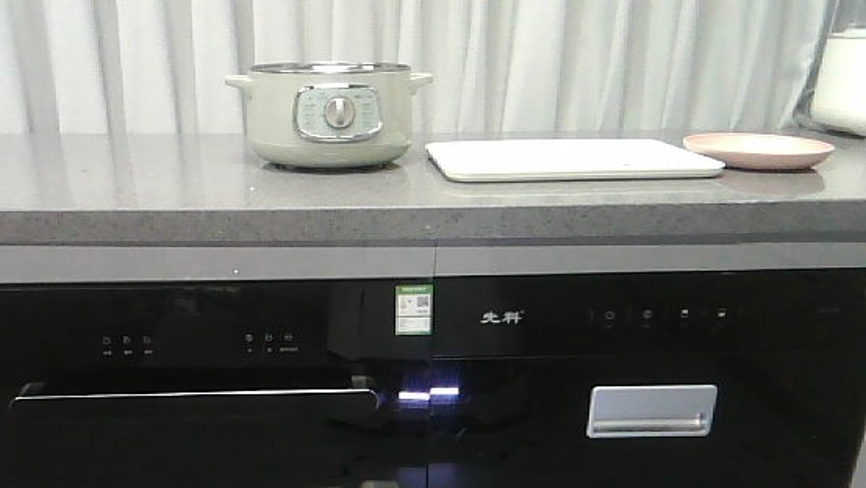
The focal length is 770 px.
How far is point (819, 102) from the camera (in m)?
1.41
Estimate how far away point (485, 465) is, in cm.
104.5
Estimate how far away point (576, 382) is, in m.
1.00
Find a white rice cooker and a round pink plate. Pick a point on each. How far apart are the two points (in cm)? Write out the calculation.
White rice cooker: at (332, 116), depth: about 102.6 cm
Round pink plate: at (738, 149), depth: about 114.6 cm
Difference in the image plane: about 59.7 cm
Depth difference = 114.6 - 102.6 = 12.0 cm
Distance = sqrt(difference in the image plane^2 + depth difference^2) = sqrt(59.7^2 + 12.0^2) = 60.9 cm
